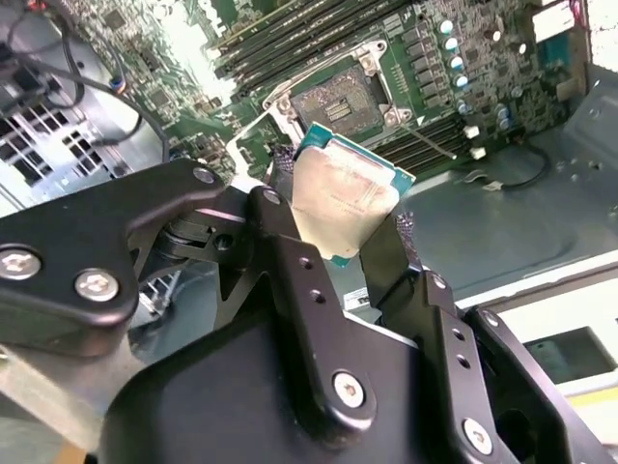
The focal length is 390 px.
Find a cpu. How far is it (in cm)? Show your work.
Location: (344, 197)
Edges: (293, 174), (380, 223)
Apparent span = sqrt((380 - 293)^2 + (223 - 174)^2) = 100 px
Actual span: about 4.0 cm
Distance = focal length * actual span / apparent span = 390 * 4.0 / 100 = 15.6 cm
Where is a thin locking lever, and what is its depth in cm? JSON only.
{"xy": [426, 137], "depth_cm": 31.1}
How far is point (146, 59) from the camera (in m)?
0.284
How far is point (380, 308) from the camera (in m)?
0.134
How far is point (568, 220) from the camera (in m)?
0.233
